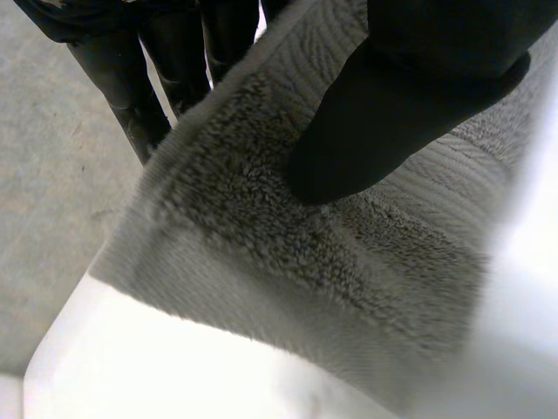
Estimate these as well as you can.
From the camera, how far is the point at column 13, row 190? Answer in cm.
54.9 cm
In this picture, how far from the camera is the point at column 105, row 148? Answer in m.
0.624 m
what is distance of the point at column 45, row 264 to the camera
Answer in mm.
588 mm
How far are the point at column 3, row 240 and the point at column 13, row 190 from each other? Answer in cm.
8.2 cm
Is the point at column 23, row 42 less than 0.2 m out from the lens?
No
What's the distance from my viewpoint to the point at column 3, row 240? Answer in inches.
21.6 in
